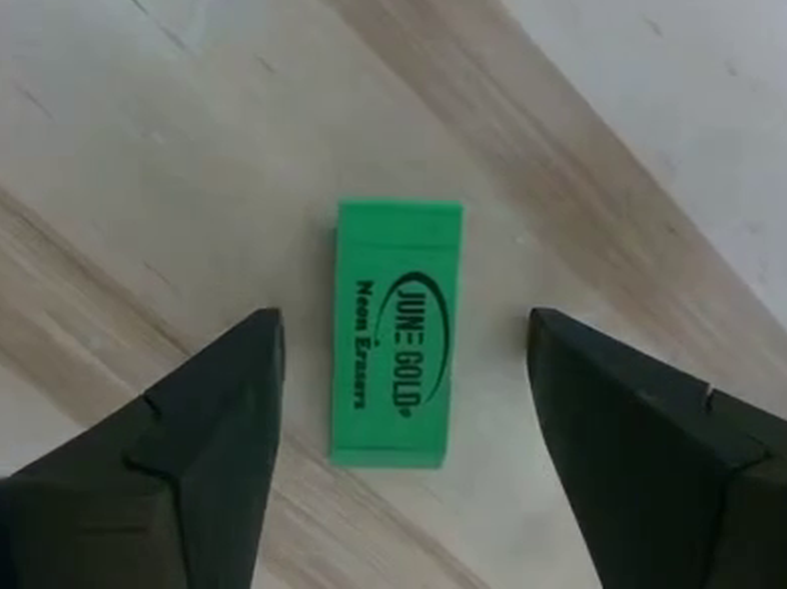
Q: How much should the hand move in the plane at right angles to the fingers to point right at the green eraser?
A: 0.5 cm to the left, 0.3 cm up.
